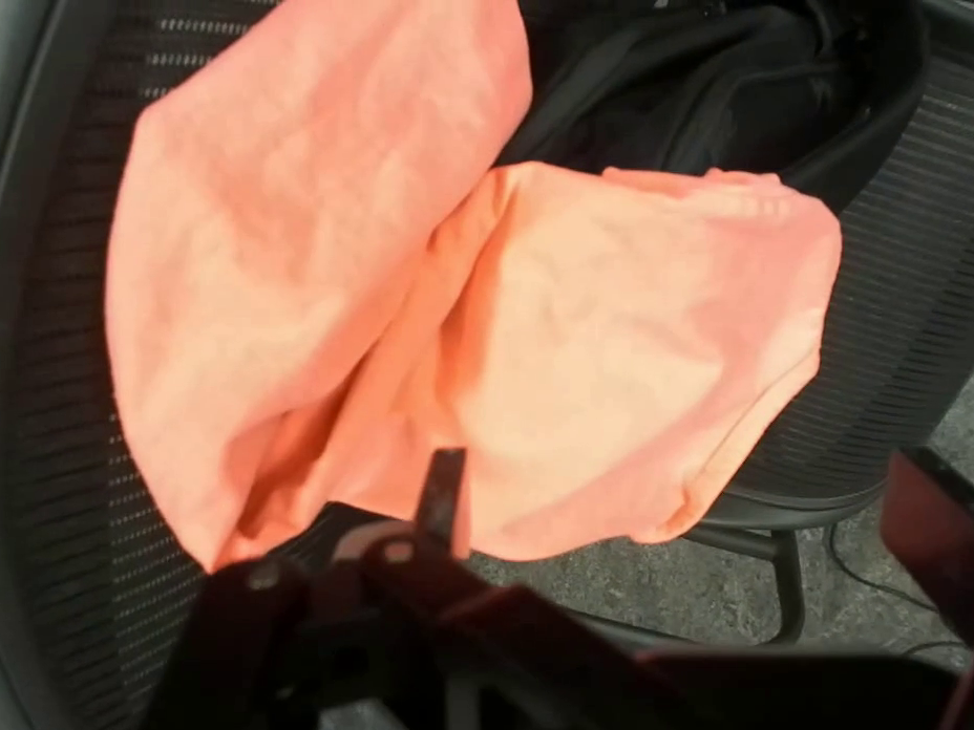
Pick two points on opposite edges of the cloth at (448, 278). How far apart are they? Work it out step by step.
Physical span ~ 27.5 cm
Edge pixels: (106, 291), (837, 264)
Span in pixels = sqrt((837 - 106)**2 + (291 - 264)**2) = 731 px
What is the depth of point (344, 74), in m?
0.236
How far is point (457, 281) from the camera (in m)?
0.289
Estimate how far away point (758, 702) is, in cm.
8.7
